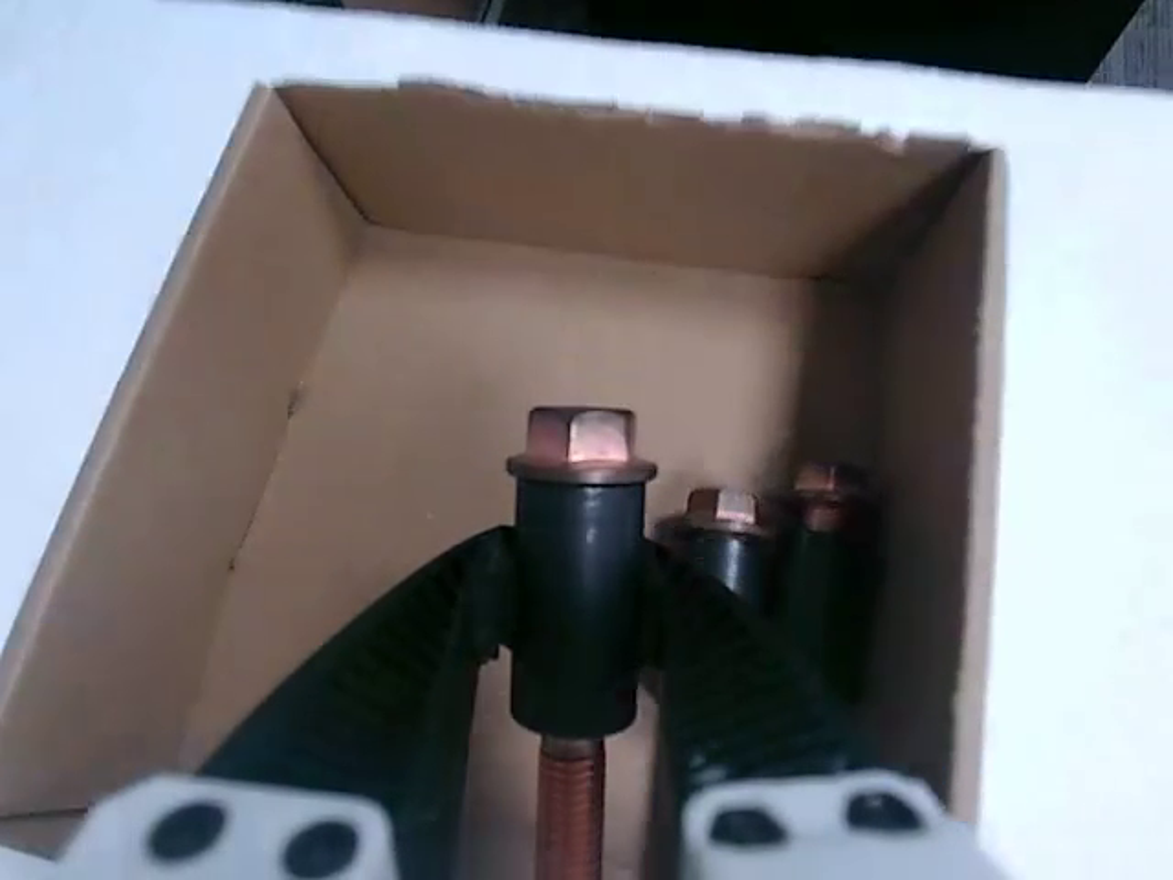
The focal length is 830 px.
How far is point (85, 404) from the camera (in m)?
0.22
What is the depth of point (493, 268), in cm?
21.5
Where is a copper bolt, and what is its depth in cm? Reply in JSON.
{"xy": [572, 765], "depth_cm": 12.8}
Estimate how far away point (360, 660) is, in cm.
10.0
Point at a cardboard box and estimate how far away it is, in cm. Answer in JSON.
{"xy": [413, 264], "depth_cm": 22.0}
